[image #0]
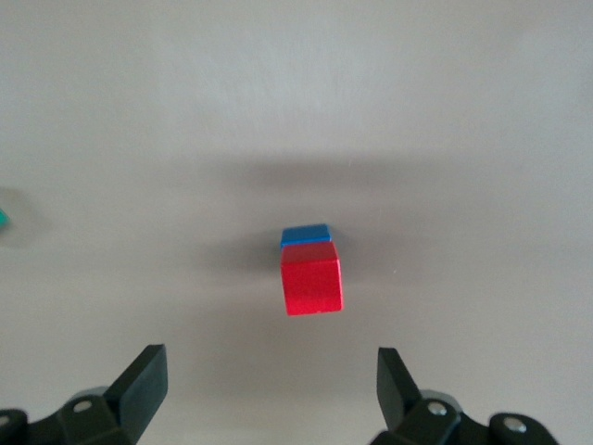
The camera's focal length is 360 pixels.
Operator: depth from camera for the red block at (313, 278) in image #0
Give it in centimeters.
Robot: 29.6 centimeters.
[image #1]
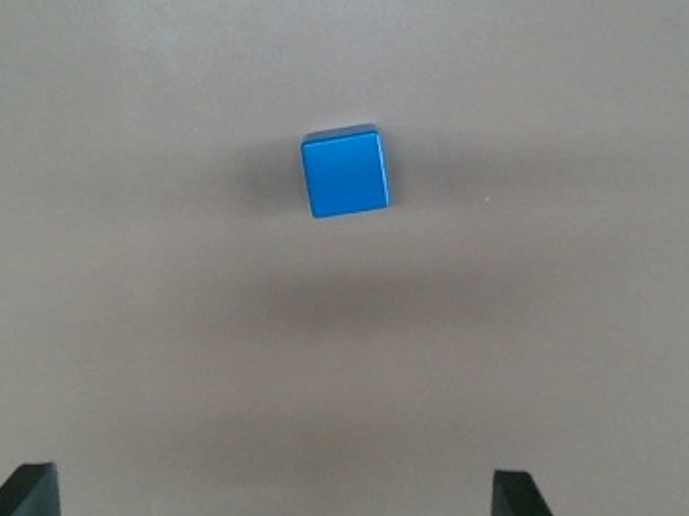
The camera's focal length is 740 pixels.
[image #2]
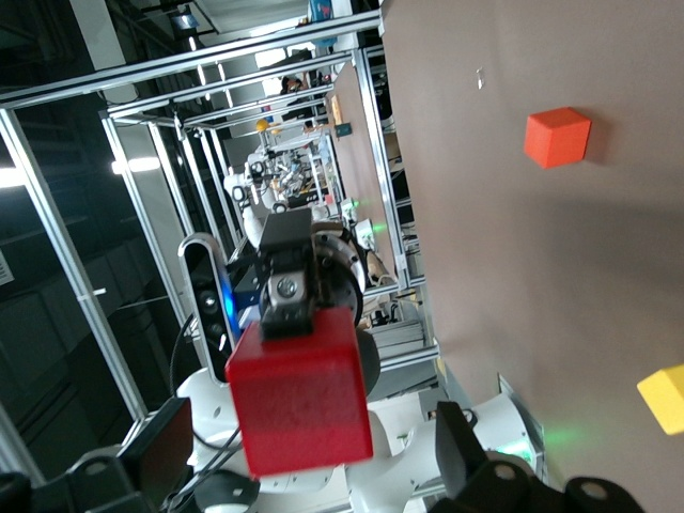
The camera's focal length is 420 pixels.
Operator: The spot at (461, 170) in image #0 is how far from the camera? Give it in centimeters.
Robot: 37.4 centimeters.
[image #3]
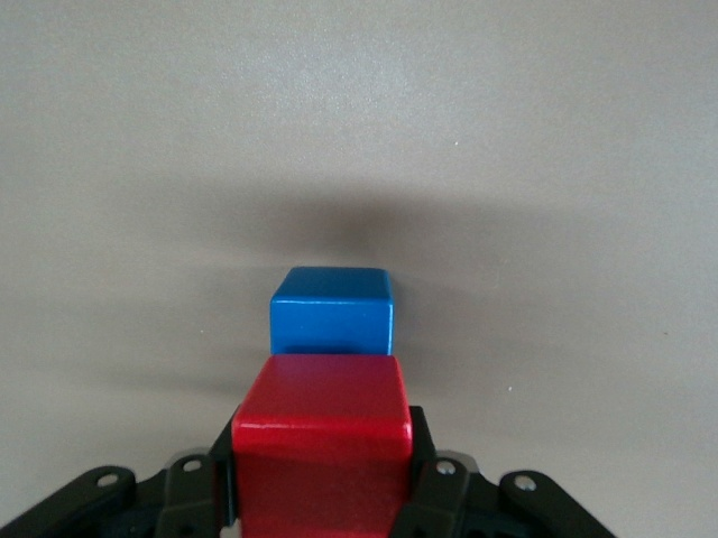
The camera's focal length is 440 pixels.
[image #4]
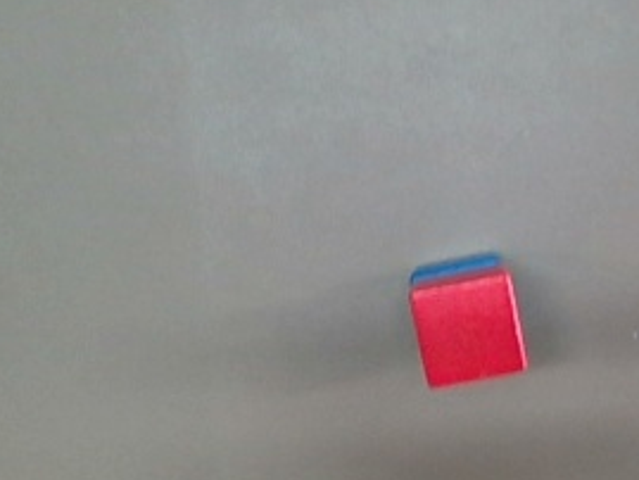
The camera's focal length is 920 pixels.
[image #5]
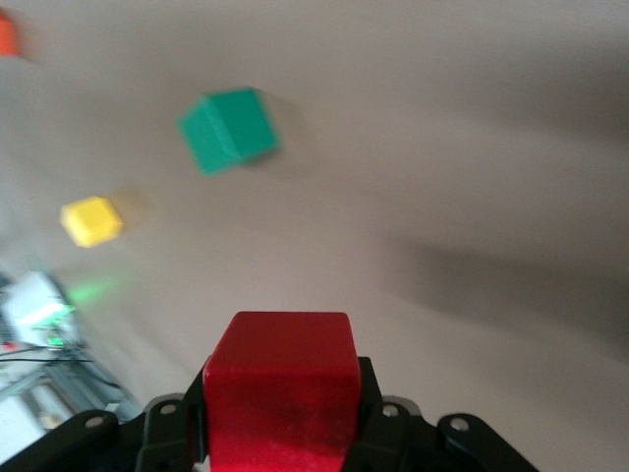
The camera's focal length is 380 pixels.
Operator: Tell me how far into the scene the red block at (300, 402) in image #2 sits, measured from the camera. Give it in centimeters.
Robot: 14.7 centimeters.
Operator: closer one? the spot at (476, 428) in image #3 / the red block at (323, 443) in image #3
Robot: The red block at (323, 443) in image #3.
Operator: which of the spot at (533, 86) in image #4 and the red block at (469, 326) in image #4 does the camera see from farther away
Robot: The spot at (533, 86) in image #4.
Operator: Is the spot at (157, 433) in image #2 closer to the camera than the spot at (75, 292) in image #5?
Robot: Yes.
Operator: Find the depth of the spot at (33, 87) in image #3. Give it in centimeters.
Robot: 19.7 centimeters.
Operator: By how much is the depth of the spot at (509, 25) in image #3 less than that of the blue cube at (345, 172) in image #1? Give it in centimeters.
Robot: 27.0 centimeters.
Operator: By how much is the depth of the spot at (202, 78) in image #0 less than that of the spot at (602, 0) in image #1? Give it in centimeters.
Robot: 12.8 centimeters.
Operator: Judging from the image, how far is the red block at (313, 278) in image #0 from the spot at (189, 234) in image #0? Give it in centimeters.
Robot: 16.7 centimeters.
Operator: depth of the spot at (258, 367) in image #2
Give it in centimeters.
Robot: 14.5 centimeters.
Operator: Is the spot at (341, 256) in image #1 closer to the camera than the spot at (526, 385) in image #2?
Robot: Yes.
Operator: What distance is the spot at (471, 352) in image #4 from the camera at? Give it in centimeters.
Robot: 44.0 centimeters.
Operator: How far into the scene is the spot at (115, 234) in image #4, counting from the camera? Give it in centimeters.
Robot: 56.2 centimeters.
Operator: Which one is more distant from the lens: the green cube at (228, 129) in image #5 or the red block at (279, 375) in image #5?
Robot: The green cube.
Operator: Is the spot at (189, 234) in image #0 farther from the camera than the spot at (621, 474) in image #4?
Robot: No.
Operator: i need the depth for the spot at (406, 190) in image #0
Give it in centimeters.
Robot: 37.9 centimeters.
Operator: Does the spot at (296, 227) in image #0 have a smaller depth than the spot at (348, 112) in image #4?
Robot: Yes.
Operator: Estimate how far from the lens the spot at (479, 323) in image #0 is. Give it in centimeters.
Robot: 42.0 centimeters.
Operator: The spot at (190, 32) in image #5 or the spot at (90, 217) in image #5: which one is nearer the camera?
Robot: The spot at (190, 32) in image #5.
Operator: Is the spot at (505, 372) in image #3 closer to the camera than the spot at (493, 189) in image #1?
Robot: Yes.
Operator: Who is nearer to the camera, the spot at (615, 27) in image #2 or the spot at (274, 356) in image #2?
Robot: The spot at (274, 356) in image #2.
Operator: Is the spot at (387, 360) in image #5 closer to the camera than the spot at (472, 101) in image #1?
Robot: Yes.
